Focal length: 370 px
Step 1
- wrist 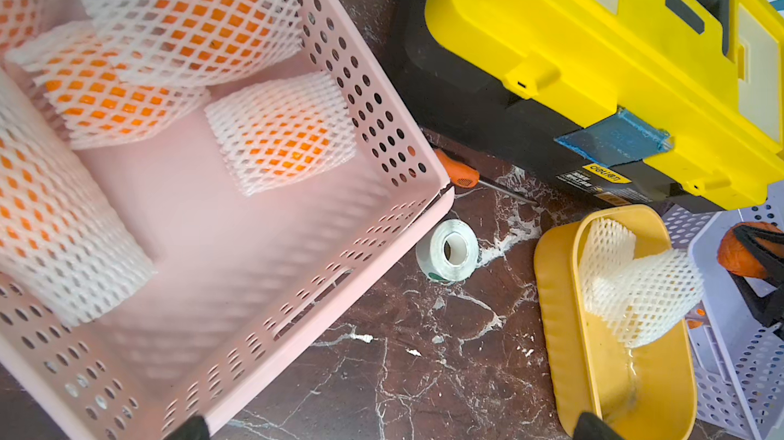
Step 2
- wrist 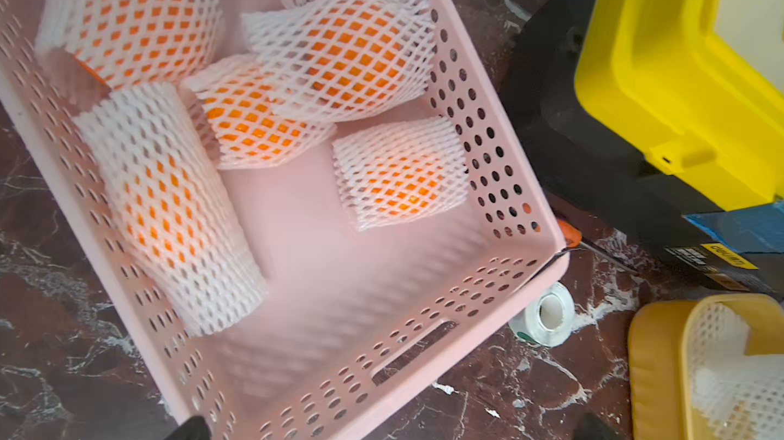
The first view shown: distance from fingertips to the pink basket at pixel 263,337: 173 mm
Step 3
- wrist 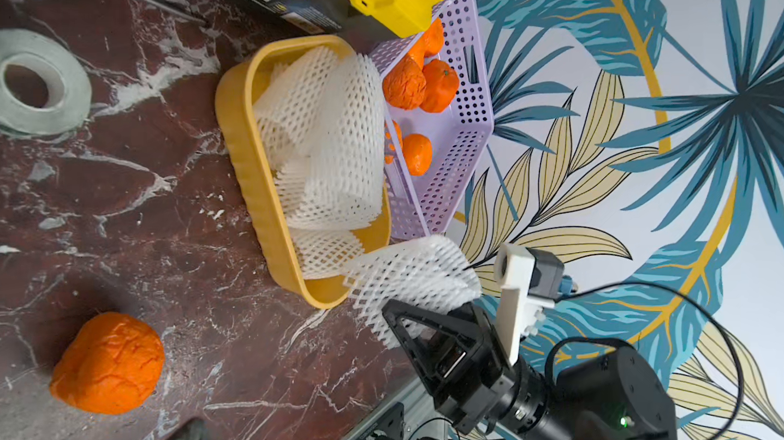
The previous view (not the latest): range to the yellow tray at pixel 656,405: 341 mm
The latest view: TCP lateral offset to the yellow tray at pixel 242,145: 126 mm left
